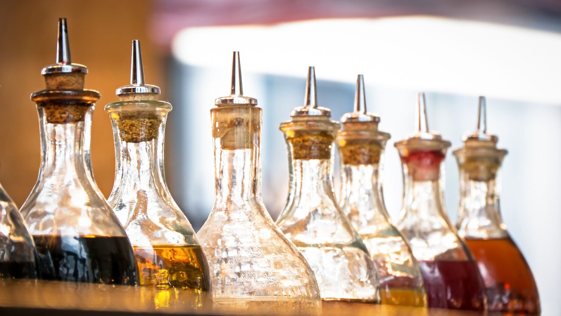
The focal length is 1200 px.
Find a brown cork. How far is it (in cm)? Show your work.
Location: (236, 126)
Edge pixels: (212, 126), (260, 125)
Size in pixels = sqrt((260 - 212)**2 + (126 - 125)**2) = 48 px
True size ~ 3.1 cm
Distance = focal length * true size / size in pixels = 1200 * 3.1 / 48 = 77.5 cm
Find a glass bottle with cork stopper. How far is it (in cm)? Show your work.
Location: (152, 197)
Edge pixels: (134, 40), (176, 298)
Size in pixels = sqrt((176 - 134)**2 + (298 - 40)**2) = 261 px
True size ~ 16.1 cm
Distance = focal length * true size / size in pixels = 1200 * 16.1 / 261 = 74.0 cm
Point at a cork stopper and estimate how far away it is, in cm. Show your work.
Location: (64, 86)
Edge pixels: (62, 18), (65, 122)
Size in pixels = sqrt((65 - 62)**2 + (122 - 18)**2) = 104 px
True size ~ 5.9 cm
Distance = focal length * true size / size in pixels = 1200 * 5.9 / 104 = 68.1 cm
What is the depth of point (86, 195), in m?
0.684
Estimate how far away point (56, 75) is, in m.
0.674
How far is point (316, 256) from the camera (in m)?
0.807
